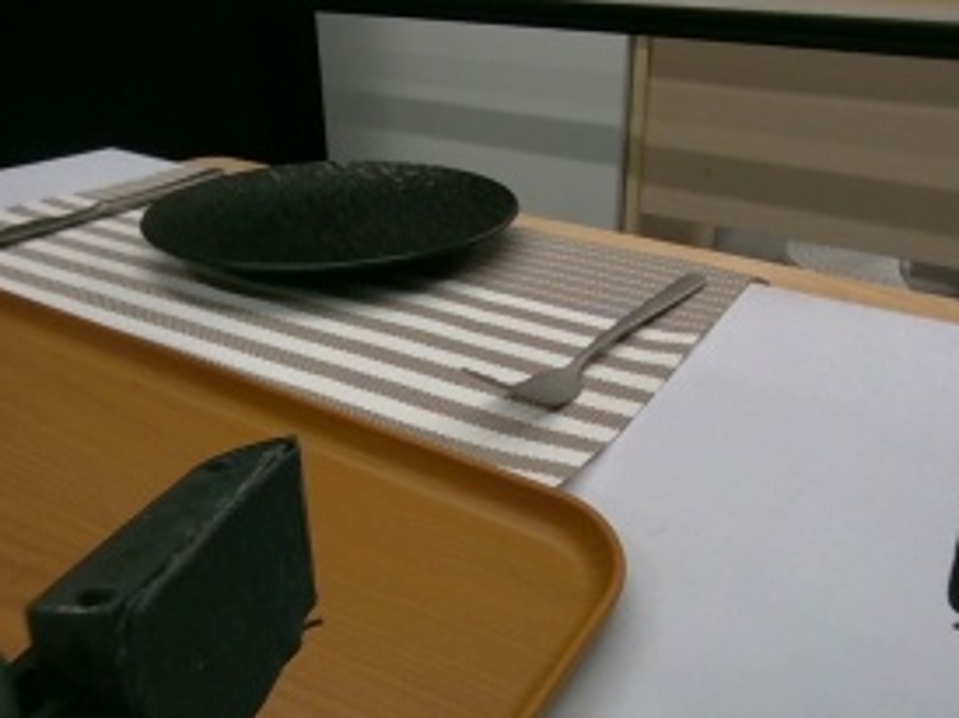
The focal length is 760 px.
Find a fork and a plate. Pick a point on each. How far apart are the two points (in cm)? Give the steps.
Fork: pixel (551, 390), depth ≈ 30.2 cm
Plate: pixel (299, 218), depth ≈ 45.9 cm
Difference across the image ≈ 19.0 cm
Depth difference = 45.9 - 30.2 = 15.7 cm
Total distance = √(difference across the image² + depth difference²) = √(19.0² + 15.7²) = 24.6 cm
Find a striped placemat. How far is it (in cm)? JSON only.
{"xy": [369, 341], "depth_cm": 33.9}
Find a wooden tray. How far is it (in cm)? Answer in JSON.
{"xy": [15, 422], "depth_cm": 26.8}
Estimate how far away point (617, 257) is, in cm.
44.2
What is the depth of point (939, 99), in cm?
120.9
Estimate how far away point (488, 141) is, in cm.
156.4
